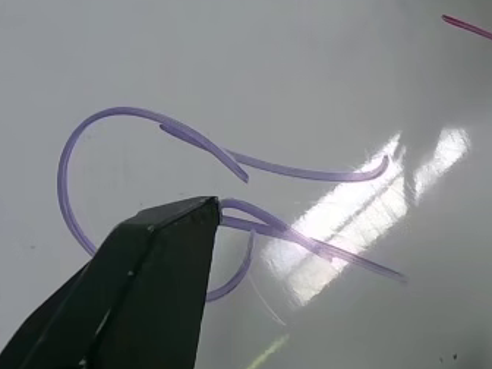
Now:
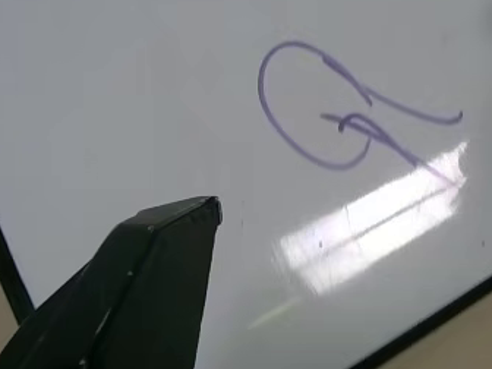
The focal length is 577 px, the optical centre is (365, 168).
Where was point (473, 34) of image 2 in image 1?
[384, 35]
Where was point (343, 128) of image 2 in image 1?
hidden
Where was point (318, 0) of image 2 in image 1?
[143, 38]
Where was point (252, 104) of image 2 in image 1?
[54, 230]
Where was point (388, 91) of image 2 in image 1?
[272, 152]
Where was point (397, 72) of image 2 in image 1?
[281, 119]
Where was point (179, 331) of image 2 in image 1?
on the gripper
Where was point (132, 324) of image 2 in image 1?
on the gripper
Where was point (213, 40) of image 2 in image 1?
out of view
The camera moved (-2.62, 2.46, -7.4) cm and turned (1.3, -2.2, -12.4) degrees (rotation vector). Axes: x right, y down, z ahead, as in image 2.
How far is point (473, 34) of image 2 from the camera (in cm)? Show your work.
Match in image 1: (384, 35)
Lens distortion: small
With the camera's turn undone = (384, 35) rotated by (-1.3, 2.2, 12.4) degrees = (433, 58)
Shift in x = 433 − 473 = -40 px
Pixels from centre = 433 − 365 = 68 px
Depth = (focal length × move right − pixels from centre × move ahead) ÷ shift = (577 × (-2.62) − 68 × (-7.4)) ÷ (-40) = (-1511.74 − (-503.2)) ÷ (-40) = -1008.54 ÷ (-40) = 25.2 cm
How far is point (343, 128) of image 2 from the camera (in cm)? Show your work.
Match in image 1: hidden, so can't triangulate
Depth ≈ 21.1 cm
